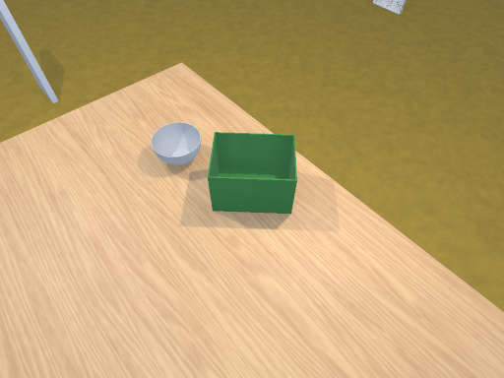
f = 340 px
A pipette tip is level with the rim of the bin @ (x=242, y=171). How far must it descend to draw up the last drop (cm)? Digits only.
12.4
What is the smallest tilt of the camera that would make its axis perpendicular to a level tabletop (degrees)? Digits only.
37
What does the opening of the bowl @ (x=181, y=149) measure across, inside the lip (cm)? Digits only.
12.3
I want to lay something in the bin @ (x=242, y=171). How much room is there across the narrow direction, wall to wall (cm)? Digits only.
13.2
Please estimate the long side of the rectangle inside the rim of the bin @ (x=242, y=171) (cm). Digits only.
18.3
